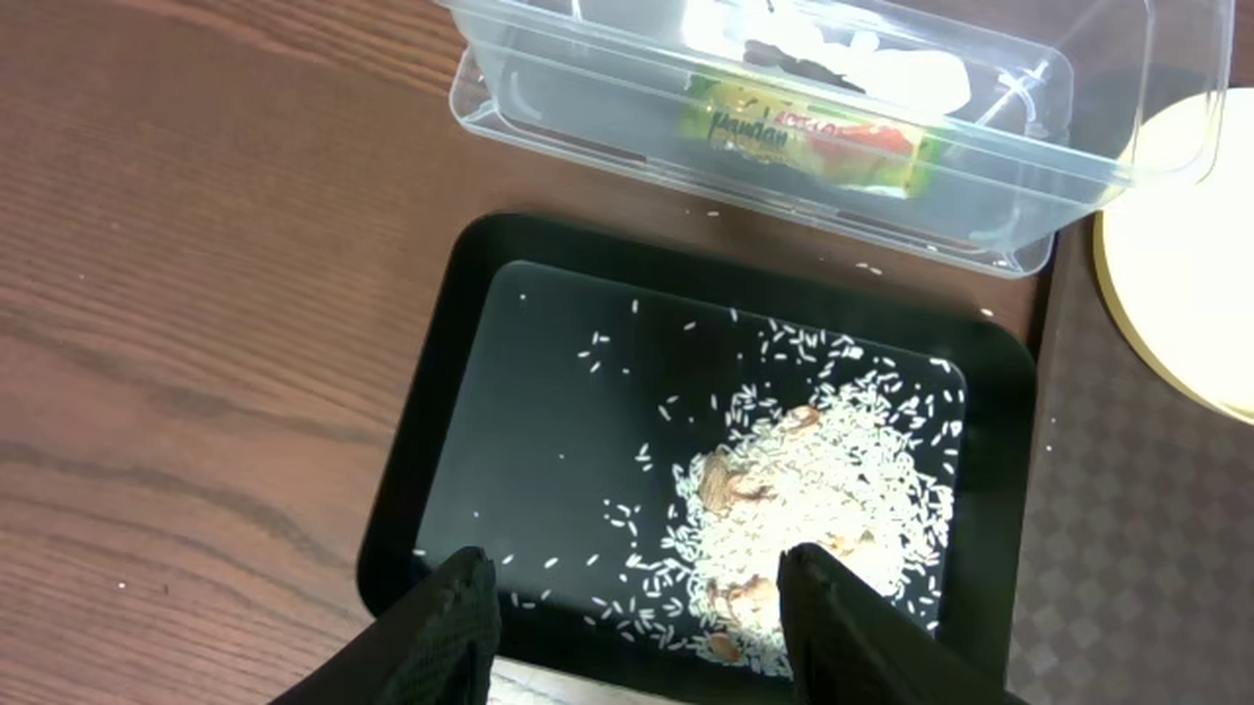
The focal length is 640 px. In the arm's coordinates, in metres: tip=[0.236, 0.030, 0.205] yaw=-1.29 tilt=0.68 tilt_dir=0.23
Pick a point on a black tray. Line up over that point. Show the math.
Black tray: pixel (524, 429)
Where the gripper would land: (609, 524)
Gap right in the image ≈ -0.042 m
Gap up in the image ≈ 0.044 m
Image right, in the arm's axes = (cos(yaw), sin(yaw)) = (cos(-1.29), sin(-1.29)) = (0.277, -0.961)
Image up, in the arm's axes = (-sin(yaw), cos(yaw)) = (0.961, 0.277)
Move = gap right × image right + gap up × image up = -0.042 × (0.277, -0.961) + 0.044 × (0.961, 0.277) = (0.031, 0.053) m
Target = tip + move = (0.236, 0.030) + (0.031, 0.053) = (0.267, 0.083) m
Distance to move = √(0.031² + 0.053²) = 0.061 m
Lined up to begin with (within 0.02 m)? 0.061 ≥ 0.02, so no
